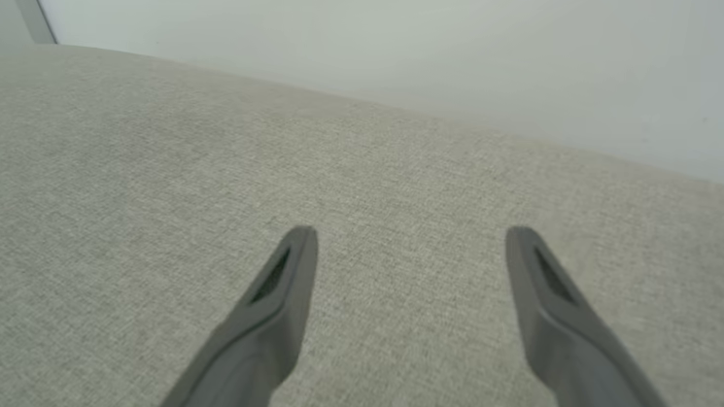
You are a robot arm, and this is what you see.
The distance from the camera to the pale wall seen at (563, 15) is 38.9 cm.
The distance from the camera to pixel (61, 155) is 27.0 cm.
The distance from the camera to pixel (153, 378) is 15.0 cm.
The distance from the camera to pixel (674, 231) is 19.6 cm.
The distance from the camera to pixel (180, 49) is 68.6 cm.
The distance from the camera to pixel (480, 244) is 19.2 cm.
